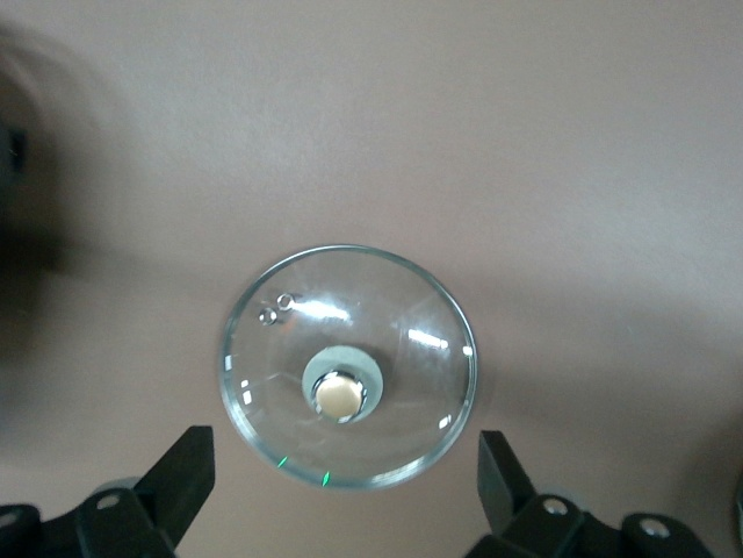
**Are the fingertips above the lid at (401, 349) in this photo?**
No.

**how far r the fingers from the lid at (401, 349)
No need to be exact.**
26 cm, roughly.

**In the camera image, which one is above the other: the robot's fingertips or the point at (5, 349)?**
In the camera image, the point at (5, 349) is above the robot's fingertips.

